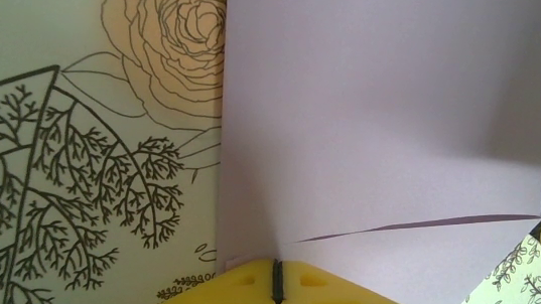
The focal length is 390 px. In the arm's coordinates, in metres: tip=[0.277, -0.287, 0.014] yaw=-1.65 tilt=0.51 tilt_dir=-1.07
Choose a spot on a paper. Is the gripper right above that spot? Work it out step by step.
Paper: pixel (388, 35)
Going straight down, the gripper lands at: (274, 277)
Gap right in the picture ~ 0.031 m
Gap up in the picture ~ 0.058 m
Picture right, in the arm's axes = (cos(yaw), sin(yaw)) = (cos(-1.65), sin(-1.65)) = (-0.079, -0.997)
Picture up, in the arm's axes = (-sin(yaw), cos(yaw)) = (0.997, -0.079)
Move = gap right * picture right + gap up * picture up = 0.031 * (-0.079, -0.997) + 0.058 * (0.997, -0.079) = (0.055, -0.035) m
New position = tip + move = (0.277, -0.287) + (0.055, -0.035) = (0.332, -0.322) m
Length of the move = sqrt(0.055**2 + (-0.035)**2) = 0.065 m
Lined up (within 0.02 m)? 0.065 >= 0.02, so no
